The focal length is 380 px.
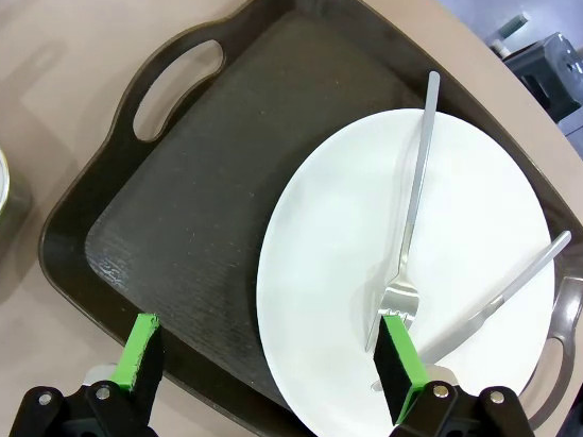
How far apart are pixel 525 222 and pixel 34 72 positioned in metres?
0.393

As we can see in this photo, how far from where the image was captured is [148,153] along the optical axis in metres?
0.233

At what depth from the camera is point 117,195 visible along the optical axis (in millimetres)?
226

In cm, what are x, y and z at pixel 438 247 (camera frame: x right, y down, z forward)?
(10.5, 2.1, 26.1)

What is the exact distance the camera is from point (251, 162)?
0.813 feet

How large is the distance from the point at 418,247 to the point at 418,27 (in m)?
0.190

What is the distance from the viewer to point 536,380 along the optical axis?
11.32 inches

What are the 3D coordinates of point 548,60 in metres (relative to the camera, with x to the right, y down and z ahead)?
(0.915, -0.558, 1.069)

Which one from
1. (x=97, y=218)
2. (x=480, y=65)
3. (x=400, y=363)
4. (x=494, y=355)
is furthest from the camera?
(x=480, y=65)

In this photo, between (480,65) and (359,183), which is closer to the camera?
(359,183)

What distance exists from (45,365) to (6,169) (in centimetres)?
13.0

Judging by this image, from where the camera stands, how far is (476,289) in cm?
26.4

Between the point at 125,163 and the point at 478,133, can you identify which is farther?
the point at 478,133

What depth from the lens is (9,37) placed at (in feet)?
0.709

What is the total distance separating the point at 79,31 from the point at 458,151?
29.6 cm

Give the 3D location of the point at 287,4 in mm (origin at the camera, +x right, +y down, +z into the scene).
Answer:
(-3, -162, 261)

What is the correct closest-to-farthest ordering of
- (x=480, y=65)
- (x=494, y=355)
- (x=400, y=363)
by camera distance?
1. (x=400, y=363)
2. (x=494, y=355)
3. (x=480, y=65)

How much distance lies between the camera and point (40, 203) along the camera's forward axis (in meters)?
0.215

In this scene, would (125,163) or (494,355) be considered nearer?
(125,163)

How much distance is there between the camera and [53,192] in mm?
218

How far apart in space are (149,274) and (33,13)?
0.226 m

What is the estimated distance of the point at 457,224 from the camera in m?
0.265

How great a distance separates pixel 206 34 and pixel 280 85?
0.063 metres
